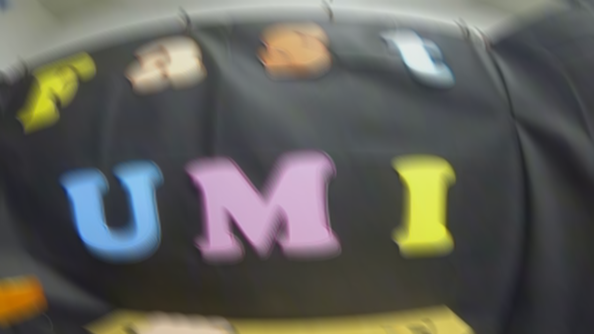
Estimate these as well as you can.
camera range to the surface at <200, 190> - 701 mm
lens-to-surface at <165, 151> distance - 709 mm
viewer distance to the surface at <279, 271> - 683 mm
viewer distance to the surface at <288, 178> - 695 mm
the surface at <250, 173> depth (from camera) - 699 mm
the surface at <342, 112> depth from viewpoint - 717 mm
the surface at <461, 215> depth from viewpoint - 695 mm
